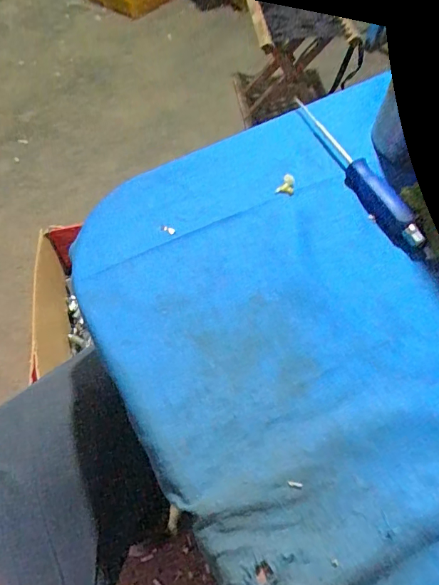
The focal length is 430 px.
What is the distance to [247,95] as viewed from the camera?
142.3cm

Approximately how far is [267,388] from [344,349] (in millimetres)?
61

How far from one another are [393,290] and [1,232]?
1.102m

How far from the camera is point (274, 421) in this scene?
26.9 centimetres

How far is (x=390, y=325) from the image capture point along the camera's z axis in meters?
0.308

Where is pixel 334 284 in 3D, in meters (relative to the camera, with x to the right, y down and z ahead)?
(0.087, -0.006, 0.326)

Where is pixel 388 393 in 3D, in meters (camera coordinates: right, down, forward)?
(0.109, 0.066, 0.280)

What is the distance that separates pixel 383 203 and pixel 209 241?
0.466ft

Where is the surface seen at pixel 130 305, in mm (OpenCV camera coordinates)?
(-64, 9, 309)

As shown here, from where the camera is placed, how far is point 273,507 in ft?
0.796

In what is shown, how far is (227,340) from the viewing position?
0.300 metres

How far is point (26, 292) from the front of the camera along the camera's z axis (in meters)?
1.049

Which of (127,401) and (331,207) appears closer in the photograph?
(127,401)

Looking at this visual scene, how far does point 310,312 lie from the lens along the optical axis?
31.2cm

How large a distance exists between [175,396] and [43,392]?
0.617 ft

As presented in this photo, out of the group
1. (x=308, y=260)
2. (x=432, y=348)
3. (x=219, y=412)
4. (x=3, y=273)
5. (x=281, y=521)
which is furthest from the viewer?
(x=3, y=273)

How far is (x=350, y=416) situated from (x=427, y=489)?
0.056 m

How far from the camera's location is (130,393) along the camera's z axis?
0.276 m

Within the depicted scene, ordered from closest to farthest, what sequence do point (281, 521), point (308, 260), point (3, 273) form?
point (281, 521)
point (308, 260)
point (3, 273)

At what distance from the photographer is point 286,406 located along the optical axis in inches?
10.77

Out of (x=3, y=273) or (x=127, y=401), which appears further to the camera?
(x=3, y=273)

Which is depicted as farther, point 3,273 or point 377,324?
point 3,273

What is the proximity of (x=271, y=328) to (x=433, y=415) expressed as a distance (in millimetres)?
116
